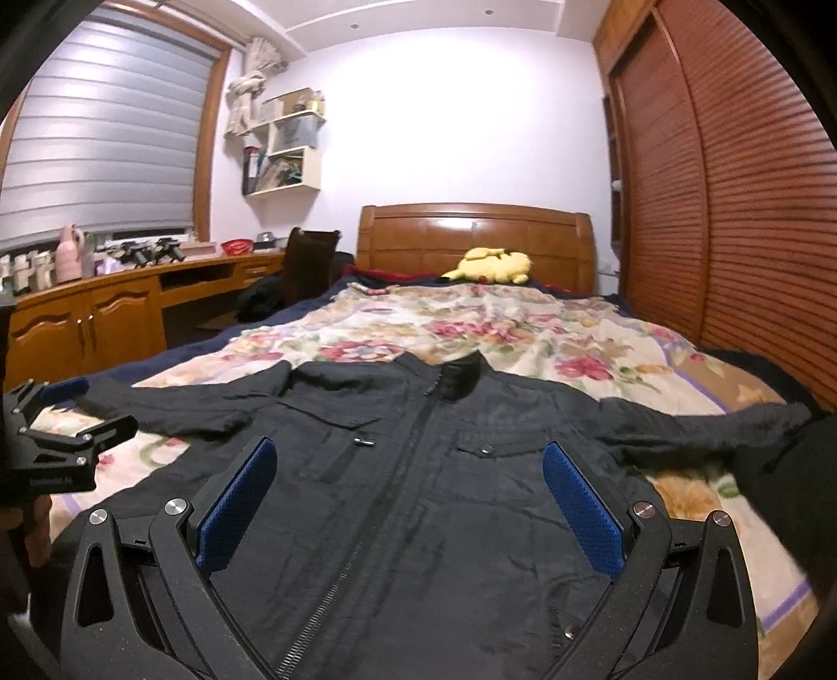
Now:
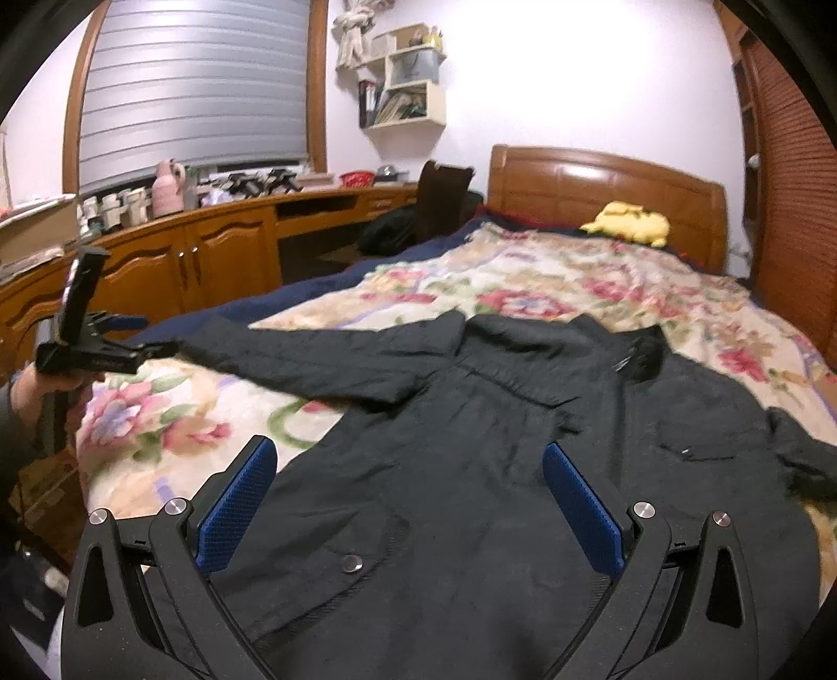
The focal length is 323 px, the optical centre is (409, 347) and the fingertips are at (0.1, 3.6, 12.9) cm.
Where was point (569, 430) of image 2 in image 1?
[364, 444]
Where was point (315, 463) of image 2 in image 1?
[164, 474]
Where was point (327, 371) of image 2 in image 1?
[182, 414]
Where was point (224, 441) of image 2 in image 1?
[109, 466]
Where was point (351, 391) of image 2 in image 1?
[196, 427]
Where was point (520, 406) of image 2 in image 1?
[323, 429]
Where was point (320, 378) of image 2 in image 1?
[177, 419]
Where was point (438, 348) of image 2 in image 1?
[263, 391]
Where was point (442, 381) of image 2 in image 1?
[262, 415]
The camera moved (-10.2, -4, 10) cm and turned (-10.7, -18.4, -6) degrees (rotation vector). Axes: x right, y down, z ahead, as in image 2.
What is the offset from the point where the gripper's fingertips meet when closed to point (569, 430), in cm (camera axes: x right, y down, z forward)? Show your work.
In image 1: (364, 444)
Lens distortion: too large to triangulate
Estimated depth: about 29.3 cm
Right of the camera: about 16.4 cm
Down from the camera: about 8.5 cm
Offset = (right, down, depth) - fingertips = (16.4, 8.5, 29.3) - (0.1, 3.6, 12.9) = (16.3, 4.9, 16.4) cm
Between the fingers? no
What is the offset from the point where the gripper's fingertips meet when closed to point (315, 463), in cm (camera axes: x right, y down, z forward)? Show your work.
In image 1: (164, 474)
Lens distortion: too large to triangulate
Estimated depth: about 24.9 cm
Right of the camera: about -7.8 cm
Down from the camera: about 9.6 cm
Offset = (right, down, depth) - fingertips = (-7.8, 9.6, 24.9) - (0.1, 3.6, 12.9) = (-7.9, 6.0, 12.0) cm
Between the fingers? no
